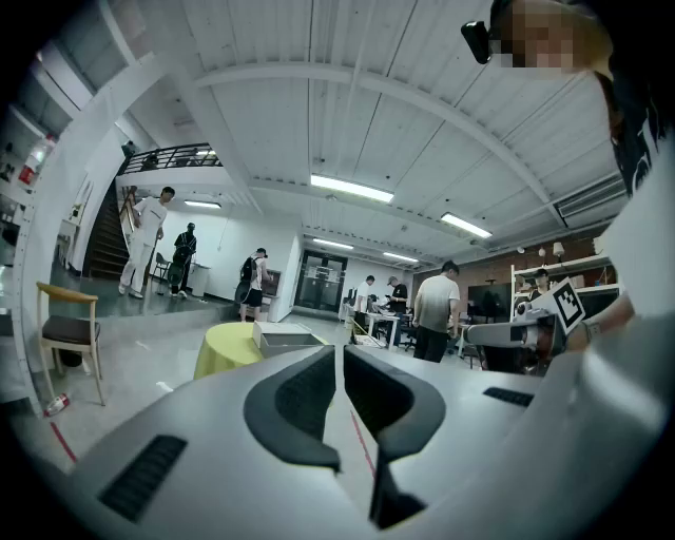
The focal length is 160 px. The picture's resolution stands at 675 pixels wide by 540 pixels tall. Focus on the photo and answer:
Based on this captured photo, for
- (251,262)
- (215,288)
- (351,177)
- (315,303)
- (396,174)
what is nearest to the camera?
(396,174)

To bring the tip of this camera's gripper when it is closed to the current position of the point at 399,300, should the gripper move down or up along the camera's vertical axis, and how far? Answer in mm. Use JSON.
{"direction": "down", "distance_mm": 618}

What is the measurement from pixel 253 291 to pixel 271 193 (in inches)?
84.50

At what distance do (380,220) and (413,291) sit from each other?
9.672ft

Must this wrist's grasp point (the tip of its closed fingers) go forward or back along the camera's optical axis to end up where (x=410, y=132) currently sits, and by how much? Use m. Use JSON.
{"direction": "forward", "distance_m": 1.304}

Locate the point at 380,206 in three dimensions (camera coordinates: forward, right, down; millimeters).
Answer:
(2958, 844, -1248)

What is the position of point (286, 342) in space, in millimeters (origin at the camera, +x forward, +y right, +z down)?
(663, -229, 328)

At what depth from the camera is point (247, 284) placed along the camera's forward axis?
279.1 centimetres

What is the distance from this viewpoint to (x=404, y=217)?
3.002 m

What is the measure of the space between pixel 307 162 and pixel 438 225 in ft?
9.598

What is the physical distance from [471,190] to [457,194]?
261 mm

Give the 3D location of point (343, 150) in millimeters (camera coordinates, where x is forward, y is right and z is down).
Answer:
(1897, 83, -1646)

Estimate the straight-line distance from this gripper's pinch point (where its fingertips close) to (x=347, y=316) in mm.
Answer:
5162

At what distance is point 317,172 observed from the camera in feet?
7.894

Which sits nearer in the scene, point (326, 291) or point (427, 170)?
point (427, 170)

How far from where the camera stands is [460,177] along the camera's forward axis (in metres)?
1.820

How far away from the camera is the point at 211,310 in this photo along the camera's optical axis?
2.442 meters

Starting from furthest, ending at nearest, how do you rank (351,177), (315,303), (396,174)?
(315,303) > (351,177) > (396,174)

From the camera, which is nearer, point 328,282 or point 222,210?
point 222,210

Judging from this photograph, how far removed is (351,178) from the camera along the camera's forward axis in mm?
2455

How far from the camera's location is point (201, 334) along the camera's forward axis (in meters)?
1.889

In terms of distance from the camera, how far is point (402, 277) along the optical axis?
544.4cm

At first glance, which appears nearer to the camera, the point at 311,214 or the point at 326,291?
the point at 311,214

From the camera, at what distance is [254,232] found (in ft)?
12.451

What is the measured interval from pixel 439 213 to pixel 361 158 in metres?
1.980

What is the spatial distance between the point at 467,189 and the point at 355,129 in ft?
6.413

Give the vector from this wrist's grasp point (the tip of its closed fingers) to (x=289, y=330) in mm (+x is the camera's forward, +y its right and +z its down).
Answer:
(589, -230, 232)
